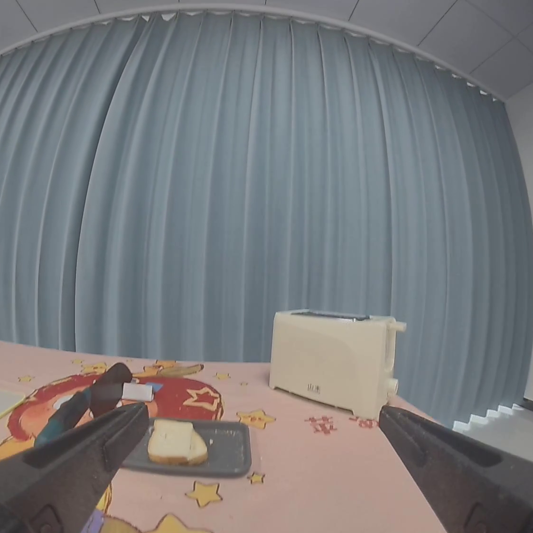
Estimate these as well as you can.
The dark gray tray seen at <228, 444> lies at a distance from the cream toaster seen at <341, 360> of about 21.6 cm.
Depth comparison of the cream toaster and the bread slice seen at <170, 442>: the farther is the cream toaster.
